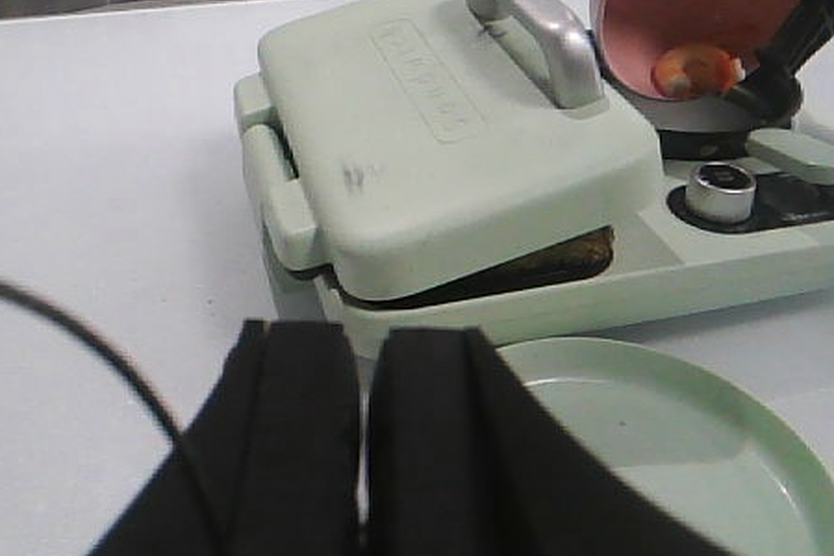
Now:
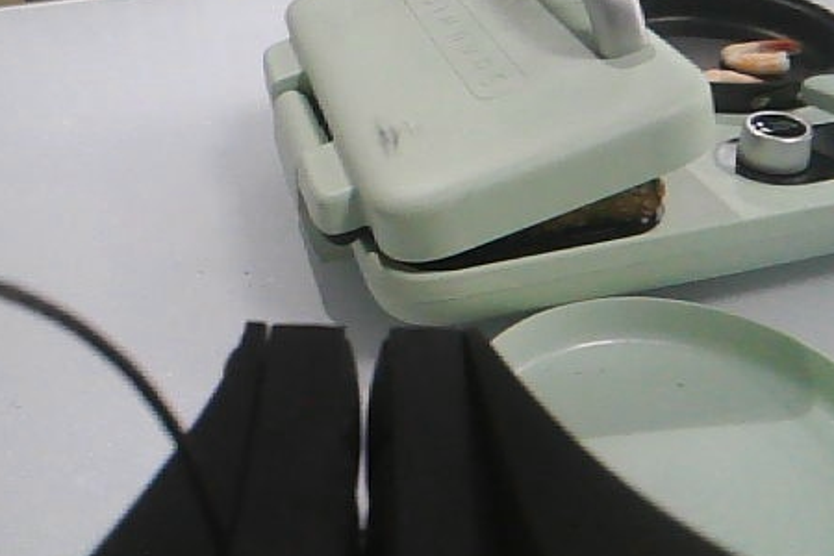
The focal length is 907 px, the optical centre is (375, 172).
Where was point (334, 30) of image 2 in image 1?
[303, 67]
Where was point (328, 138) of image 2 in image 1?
[295, 174]
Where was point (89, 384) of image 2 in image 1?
[52, 410]
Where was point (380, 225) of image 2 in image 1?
[342, 263]
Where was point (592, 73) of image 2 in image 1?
[549, 122]
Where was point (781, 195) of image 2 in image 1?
[723, 243]
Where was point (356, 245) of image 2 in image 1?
[318, 281]
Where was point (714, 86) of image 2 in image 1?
[664, 134]
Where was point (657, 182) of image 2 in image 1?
[607, 229]
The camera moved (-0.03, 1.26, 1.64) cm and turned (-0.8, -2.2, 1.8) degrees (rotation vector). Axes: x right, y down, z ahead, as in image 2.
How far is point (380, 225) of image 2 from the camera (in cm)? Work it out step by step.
Same point in image 1: (342, 263)
Lens distortion: small
Corrected for the turn = (342, 263) rotated by (0.8, 2.2, -1.8) degrees = (380, 251)
Shift in y = 251 − 225 = 26 px
Pixels from centre = 251 − 172 = 79 px
Depth = (focal length × move down − pixels from centre × move ahead) ÷ shift = (907 × 1.26 − 79 × 1.64) ÷ 26 = (1142.82 − 129.56) ÷ 26 = 1013.26 ÷ 26 = 39.0 cm
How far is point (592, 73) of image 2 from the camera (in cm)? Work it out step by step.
Same point in image 1: (549, 122)
Lens distortion: small
Corrected for the turn = (549, 122) rotated by (0.8, 2.2, -1.8) degrees = (584, 103)
Shift in y = 103 − 73 = 30 px
Pixels from centre = 103 − 172 = -69 px
Depth = (focal length × move down − pixels from centre × move ahead) ÷ shift = (907 × 1.26 − (-69) × 1.64) ÷ 30 = (1142.82 − (-113.16)) ÷ 30 = 1255.98 ÷ 30 = 41.9 cm
